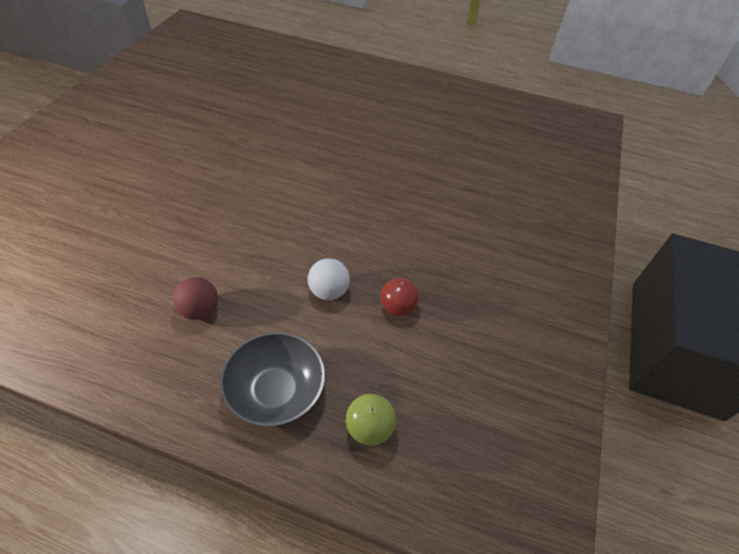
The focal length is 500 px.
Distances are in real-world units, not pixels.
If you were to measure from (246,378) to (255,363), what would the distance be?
0.083 ft

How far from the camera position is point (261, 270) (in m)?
0.858

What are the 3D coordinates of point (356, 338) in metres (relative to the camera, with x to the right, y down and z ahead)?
(-0.021, 0.096, 0.786)

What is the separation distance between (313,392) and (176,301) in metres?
0.248

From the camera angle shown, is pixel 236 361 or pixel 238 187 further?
pixel 238 187

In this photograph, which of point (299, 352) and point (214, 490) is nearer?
point (299, 352)

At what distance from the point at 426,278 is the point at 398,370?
0.188 meters

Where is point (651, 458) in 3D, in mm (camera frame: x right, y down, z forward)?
(805, 518, 1428)

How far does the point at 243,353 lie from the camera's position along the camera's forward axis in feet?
2.383

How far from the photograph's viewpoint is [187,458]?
2.157 ft

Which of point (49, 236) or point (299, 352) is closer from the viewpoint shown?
point (299, 352)

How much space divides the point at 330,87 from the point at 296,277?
0.593 metres

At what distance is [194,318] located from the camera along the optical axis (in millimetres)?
759

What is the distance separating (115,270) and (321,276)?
356 mm

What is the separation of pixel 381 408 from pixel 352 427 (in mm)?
46

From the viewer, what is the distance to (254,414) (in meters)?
0.687

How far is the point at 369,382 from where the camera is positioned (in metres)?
0.740

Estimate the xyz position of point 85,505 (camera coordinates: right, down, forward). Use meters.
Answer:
(-0.719, 0.579, 1.268)

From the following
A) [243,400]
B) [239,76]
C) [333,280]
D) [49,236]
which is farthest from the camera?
[239,76]

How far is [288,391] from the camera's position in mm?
720

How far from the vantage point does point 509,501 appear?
2.123 feet

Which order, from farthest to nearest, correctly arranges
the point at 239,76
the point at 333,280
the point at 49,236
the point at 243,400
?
the point at 239,76
the point at 49,236
the point at 333,280
the point at 243,400

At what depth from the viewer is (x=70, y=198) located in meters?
0.939
